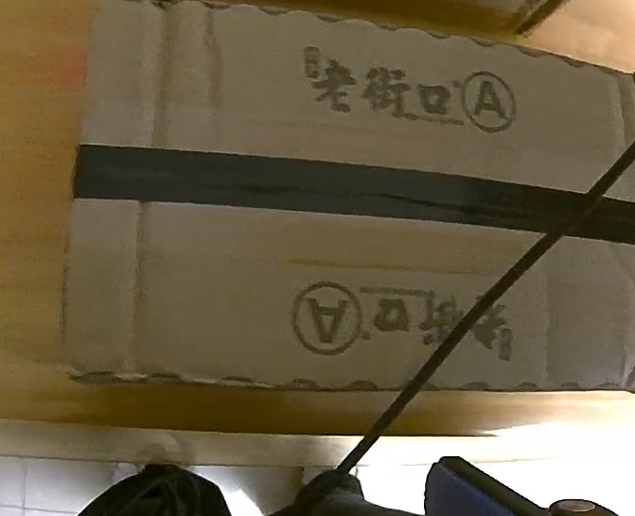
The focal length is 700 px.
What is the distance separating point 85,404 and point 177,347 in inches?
4.06

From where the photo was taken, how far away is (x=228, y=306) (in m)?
0.212

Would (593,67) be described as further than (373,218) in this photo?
Yes

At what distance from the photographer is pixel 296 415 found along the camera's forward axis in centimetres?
30.3

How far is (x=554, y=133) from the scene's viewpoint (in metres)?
0.251

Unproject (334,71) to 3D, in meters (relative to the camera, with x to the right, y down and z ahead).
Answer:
(0.007, -0.063, 0.230)

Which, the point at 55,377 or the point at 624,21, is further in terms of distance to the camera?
the point at 624,21

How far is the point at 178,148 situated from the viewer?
0.699 ft

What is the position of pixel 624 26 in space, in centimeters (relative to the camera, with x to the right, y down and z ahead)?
(19.0, -14.0, 37.6)

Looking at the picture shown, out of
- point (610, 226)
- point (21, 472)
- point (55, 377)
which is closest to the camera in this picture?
point (610, 226)

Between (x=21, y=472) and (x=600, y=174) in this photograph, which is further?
(x=21, y=472)

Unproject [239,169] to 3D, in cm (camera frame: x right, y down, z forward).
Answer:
(-2.4, -2.8, 21.7)

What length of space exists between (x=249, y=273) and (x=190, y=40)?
7.9 cm

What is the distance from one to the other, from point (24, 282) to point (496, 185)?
0.197 metres

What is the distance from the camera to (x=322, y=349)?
0.717 feet

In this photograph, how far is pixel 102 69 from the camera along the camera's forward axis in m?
0.209

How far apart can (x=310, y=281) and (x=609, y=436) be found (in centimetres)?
22.0

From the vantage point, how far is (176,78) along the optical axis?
8.49 inches

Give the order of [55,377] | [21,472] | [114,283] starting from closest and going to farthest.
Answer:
[114,283]
[55,377]
[21,472]

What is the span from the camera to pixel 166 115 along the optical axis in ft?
0.700

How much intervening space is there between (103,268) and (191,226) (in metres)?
0.030

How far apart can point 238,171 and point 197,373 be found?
0.212 feet

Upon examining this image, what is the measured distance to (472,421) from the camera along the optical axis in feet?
1.054
